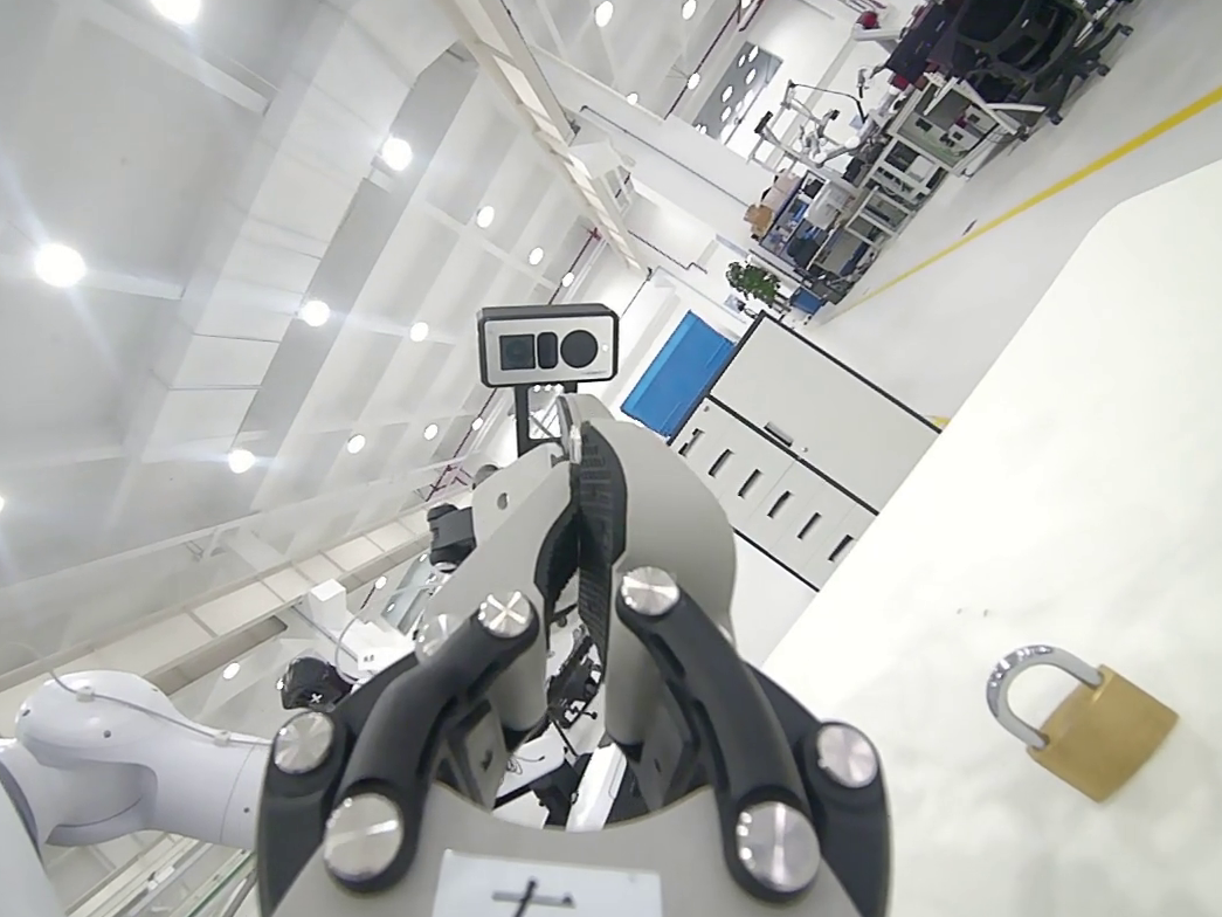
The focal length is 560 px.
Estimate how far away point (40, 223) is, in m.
2.23
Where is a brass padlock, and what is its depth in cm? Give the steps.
Location: (1105, 730)
Edges: (998, 665), (1145, 763)
Apparent size = sqrt((1145 - 998)^2 + (763 - 665)^2) = 177 px
Actual size ≈ 6.5 cm
Depth = focal length * actual size / apparent size = 560 * 6.5 / 177 = 20.6 cm
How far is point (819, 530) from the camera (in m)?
2.17
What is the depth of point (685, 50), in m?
5.71
